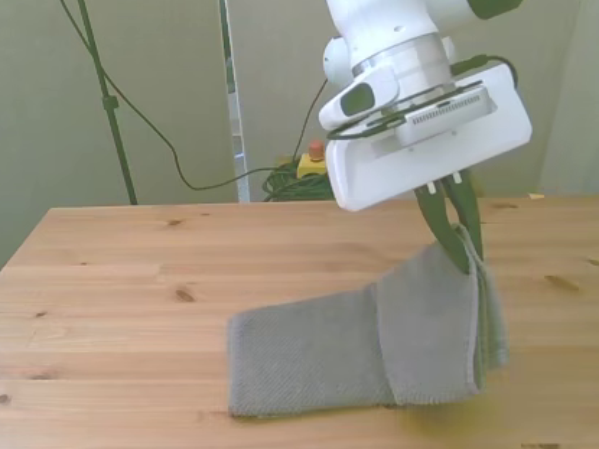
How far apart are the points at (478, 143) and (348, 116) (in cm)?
13.0
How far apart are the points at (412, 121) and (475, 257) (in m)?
0.14
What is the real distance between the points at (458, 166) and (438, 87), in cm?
7.8
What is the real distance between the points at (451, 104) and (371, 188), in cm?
10.9
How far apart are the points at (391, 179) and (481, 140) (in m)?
0.09
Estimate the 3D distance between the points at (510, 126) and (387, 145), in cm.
12.0
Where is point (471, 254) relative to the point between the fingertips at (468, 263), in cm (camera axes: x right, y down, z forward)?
0.1, -0.9, -0.7
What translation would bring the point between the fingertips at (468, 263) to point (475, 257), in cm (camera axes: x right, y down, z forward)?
0.4, -0.6, -1.1
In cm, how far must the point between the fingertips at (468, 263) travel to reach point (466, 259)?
1.4
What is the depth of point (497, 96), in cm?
54.1
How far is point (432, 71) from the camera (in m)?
0.51
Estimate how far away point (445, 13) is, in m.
0.56
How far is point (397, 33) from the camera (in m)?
0.50
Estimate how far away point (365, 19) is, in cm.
50.6
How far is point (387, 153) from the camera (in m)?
0.53
